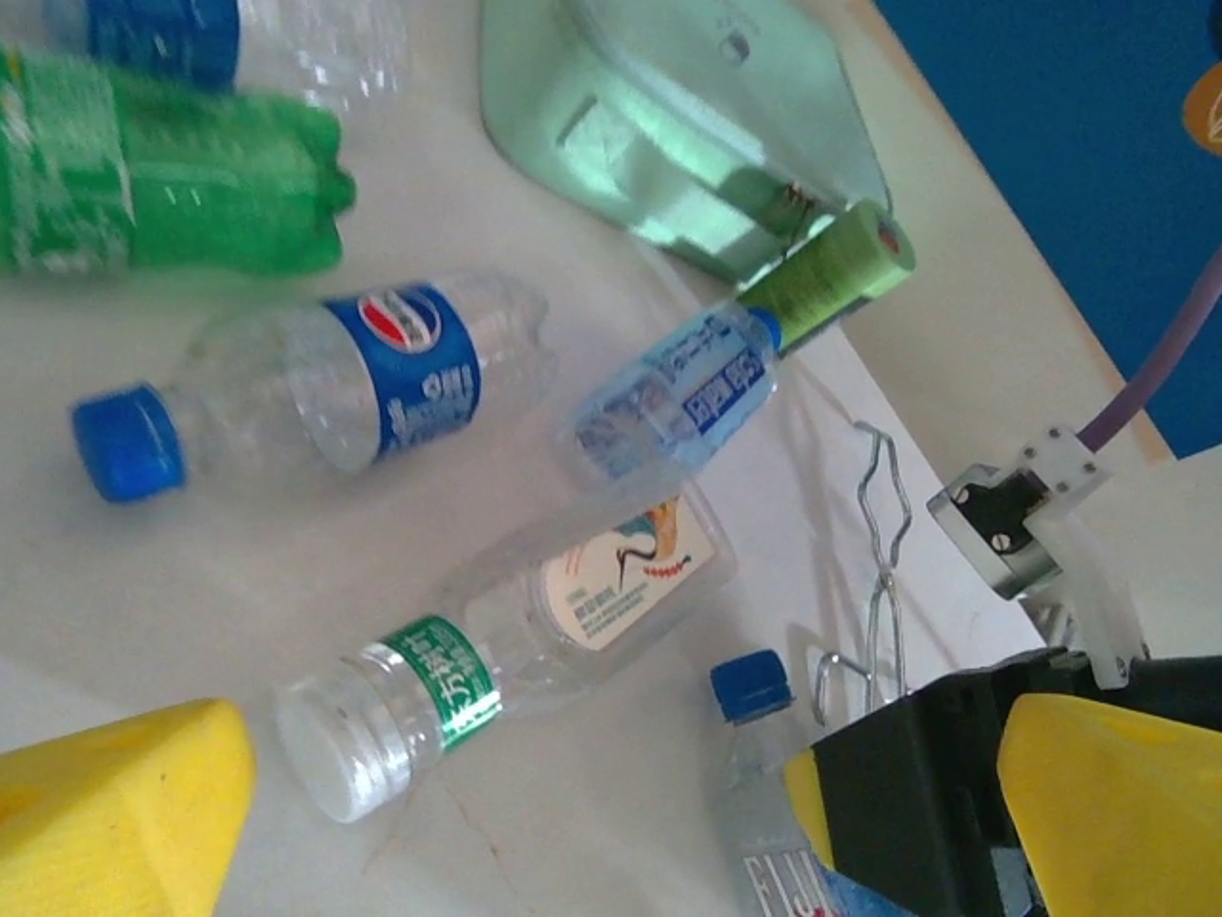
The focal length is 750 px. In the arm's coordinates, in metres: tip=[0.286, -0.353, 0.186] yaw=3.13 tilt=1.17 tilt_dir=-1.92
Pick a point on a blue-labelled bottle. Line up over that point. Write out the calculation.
Blue-labelled bottle: pixel (298, 392)
Spot straight below the gripper: (249, 862)
Offset right in the image ≈ -0.031 m, ignoring height (the point only appears right of the landing spot because of the viewpoint)
Offset up in the image ≈ 0.114 m
Image right, in the arm's axes = (cos(yaw), sin(yaw)) = (cos(3.13), sin(3.13)) = (-1.000, 0.012)
Image up, in the arm's axes = (-sin(yaw), cos(yaw)) = (-0.012, -1.000)
Move = offset right × image right + offset up × image up = -0.031 × (-1.000, 0.012) + 0.114 × (-0.012, -1.000) = (0.030, -0.114) m
Goal = tip + move = (0.286, -0.353) + (0.030, -0.114) = (0.316, -0.467) m
Length of the move = √(0.030² + (-0.114)²) = 0.118 m
Lined up already (within 0.02 m)? 0.118 ≥ 0.02, so no
